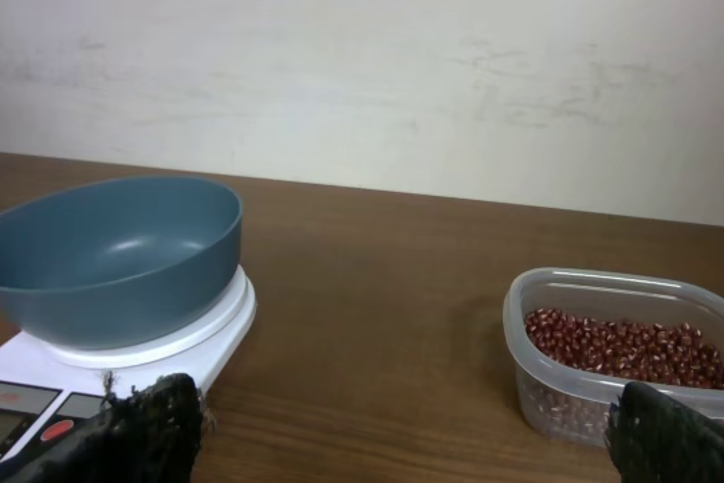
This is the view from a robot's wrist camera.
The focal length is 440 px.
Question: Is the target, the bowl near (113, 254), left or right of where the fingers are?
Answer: Left.

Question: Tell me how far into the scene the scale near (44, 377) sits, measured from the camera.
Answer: 0.281m.

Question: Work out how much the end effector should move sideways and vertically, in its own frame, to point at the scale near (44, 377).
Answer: 0.240m to the left / 0.126m down.

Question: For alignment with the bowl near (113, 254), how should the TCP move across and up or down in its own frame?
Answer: 0.253m to the left / 0.090m down.

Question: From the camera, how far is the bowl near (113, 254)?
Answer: 0.364m.

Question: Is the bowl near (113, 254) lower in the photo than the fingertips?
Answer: No.

